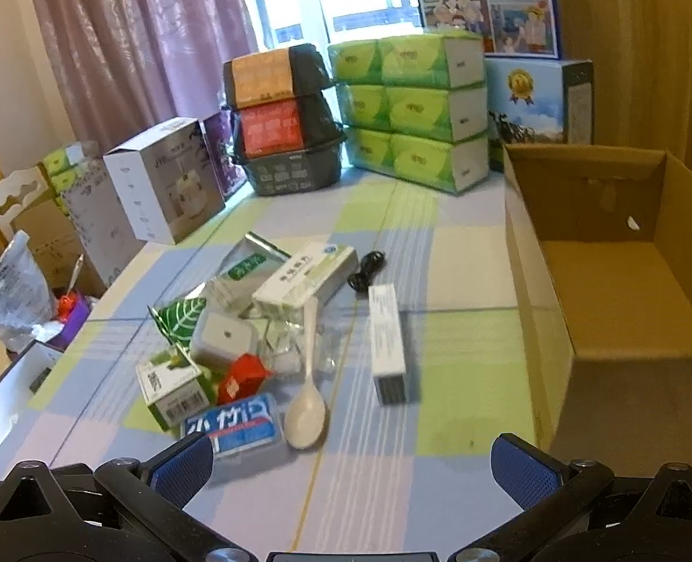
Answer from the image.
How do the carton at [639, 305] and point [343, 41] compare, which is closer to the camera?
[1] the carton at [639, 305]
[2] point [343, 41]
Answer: [1] the carton at [639, 305]
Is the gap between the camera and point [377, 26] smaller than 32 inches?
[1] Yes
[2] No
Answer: [2] No
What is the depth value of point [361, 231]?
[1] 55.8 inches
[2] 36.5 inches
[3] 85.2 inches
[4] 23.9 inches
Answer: [4] 23.9 inches
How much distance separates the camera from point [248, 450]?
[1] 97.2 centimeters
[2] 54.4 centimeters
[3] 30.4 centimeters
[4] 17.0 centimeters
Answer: [3] 30.4 centimeters
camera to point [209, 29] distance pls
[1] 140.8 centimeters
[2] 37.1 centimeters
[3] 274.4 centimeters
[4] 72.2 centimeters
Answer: [1] 140.8 centimeters
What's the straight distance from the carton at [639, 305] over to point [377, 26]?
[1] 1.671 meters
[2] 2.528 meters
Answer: [1] 1.671 meters
